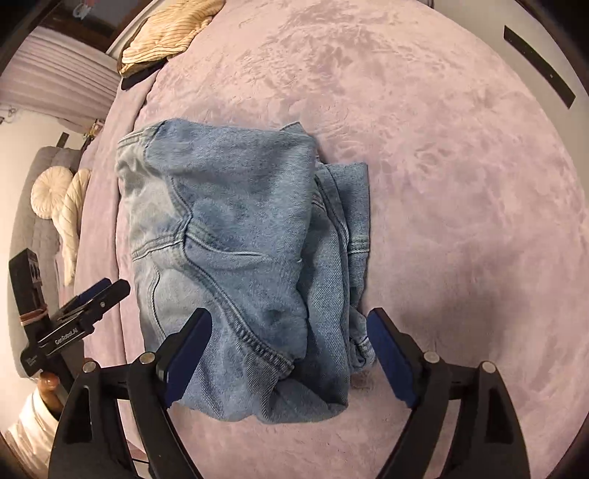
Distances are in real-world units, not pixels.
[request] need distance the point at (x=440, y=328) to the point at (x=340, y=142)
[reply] 18.2 cm
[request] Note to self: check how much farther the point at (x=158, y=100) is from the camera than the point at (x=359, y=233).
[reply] 29.1 cm
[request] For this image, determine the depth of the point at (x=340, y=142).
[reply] 19.2 cm
